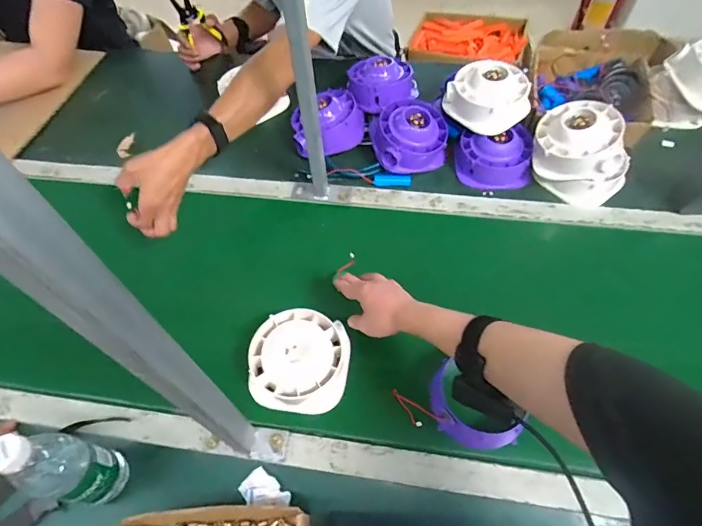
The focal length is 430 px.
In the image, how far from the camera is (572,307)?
862 millimetres

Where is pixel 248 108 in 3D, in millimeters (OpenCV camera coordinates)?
(-160, -241, 662)

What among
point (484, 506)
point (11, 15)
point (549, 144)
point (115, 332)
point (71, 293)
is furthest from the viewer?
point (11, 15)

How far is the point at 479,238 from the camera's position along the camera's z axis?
77.4cm

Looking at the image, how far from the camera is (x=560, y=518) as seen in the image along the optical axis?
0.49 meters

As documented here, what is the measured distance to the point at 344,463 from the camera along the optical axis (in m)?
0.54

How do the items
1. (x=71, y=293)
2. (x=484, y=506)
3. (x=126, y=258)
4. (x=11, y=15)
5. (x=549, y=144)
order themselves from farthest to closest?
(x=11, y=15)
(x=126, y=258)
(x=549, y=144)
(x=484, y=506)
(x=71, y=293)

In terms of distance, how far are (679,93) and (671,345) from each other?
47.8 cm

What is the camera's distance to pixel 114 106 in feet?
3.11

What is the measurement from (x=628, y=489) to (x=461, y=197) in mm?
526

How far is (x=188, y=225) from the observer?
80.5cm

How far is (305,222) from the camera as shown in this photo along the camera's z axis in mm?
777

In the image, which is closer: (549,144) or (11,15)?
(549,144)

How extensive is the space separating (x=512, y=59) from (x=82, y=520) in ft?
4.85

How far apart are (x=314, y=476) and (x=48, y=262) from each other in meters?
0.44

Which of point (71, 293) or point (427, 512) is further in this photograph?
point (427, 512)

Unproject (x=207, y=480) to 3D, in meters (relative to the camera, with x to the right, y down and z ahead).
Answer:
(-0.198, 0.300, 0.586)

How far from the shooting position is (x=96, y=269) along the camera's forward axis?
22.8 centimetres

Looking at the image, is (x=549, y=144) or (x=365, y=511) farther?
(x=549, y=144)

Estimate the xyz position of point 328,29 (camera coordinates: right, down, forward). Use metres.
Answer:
(-0.045, -0.459, 0.836)

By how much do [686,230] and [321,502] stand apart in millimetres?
706

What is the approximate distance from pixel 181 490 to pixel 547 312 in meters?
0.72

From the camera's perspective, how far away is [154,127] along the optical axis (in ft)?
3.03
